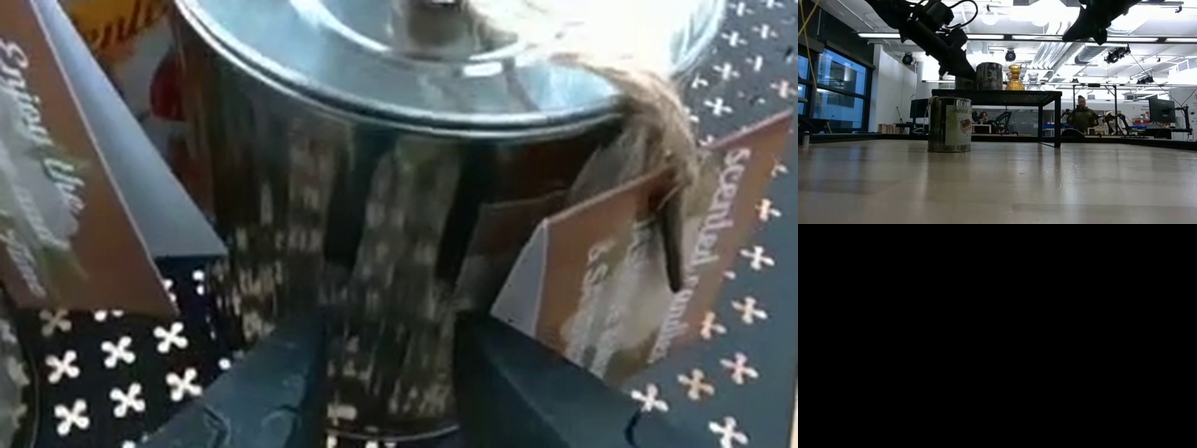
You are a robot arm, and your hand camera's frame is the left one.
What's the distance to the paper tag near column 640, row 255 from the camera position?
I'd estimate 96 mm.
Tell me how far into the scene the surface at column 305, row 230 sits, measured from the camera.
Roughly 100 mm.
Report the depth value at the surface at column 143, row 266.
Estimated at 107 mm.
Could you estimate how far the surface at column 198, row 153 is from the camera?
About 113 mm from the camera.
How much is the distance from the surface at column 198, row 153 to the surface at column 610, row 301?
My estimate is 62 mm.
Roughly how far is the surface at column 305, row 230 from the paper tag near column 640, row 255 in the actual scene?
Just about 41 mm.
Tell me whether the surface at column 456, row 309 is closer to the camera than the surface at column 241, row 365.
no
How far does the camera sit from the surface at column 610, row 301?
About 101 mm.
